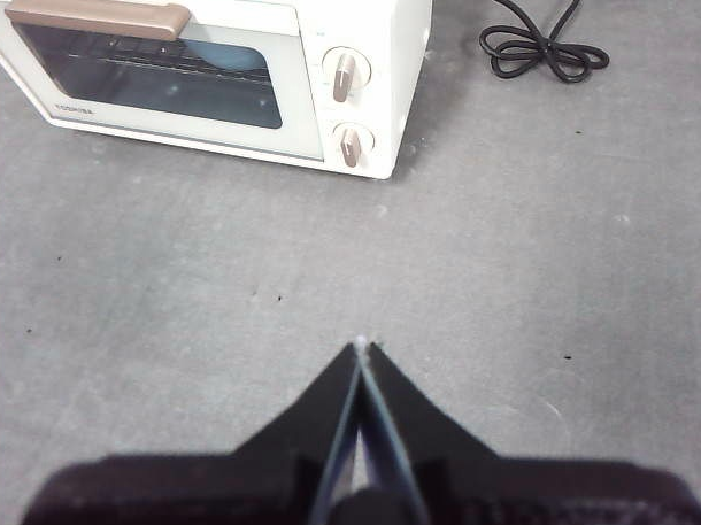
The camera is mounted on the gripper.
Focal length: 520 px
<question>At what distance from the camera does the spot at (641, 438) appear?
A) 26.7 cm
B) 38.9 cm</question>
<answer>B</answer>
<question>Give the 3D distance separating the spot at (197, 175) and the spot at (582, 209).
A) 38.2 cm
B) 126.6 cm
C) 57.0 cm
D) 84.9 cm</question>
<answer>A</answer>
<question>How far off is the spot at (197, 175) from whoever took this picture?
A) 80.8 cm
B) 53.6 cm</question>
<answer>B</answer>
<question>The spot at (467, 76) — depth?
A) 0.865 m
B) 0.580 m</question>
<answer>B</answer>
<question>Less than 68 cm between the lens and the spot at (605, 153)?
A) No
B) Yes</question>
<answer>B</answer>
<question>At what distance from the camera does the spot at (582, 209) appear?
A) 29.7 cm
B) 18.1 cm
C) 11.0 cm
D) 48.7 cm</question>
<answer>D</answer>
